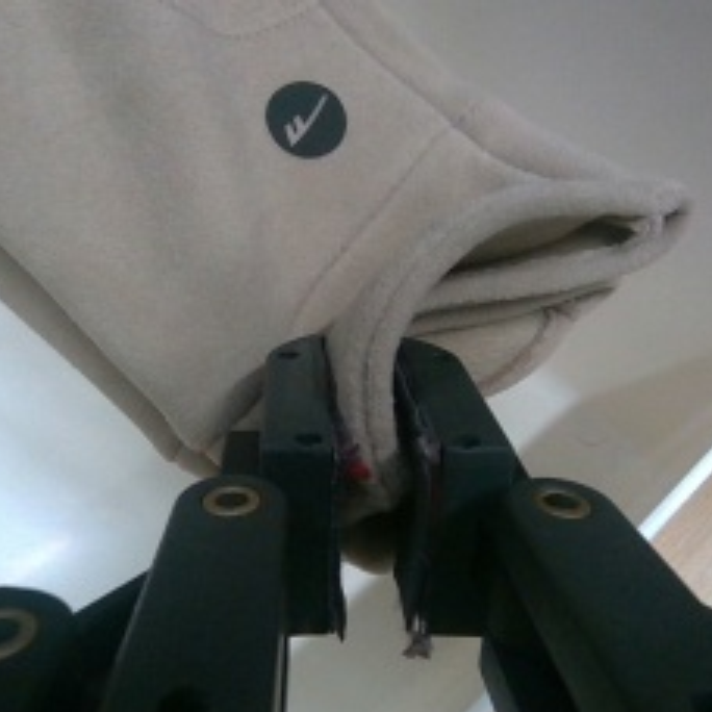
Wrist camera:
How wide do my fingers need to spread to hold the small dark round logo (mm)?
Probably around 18 millimeters.
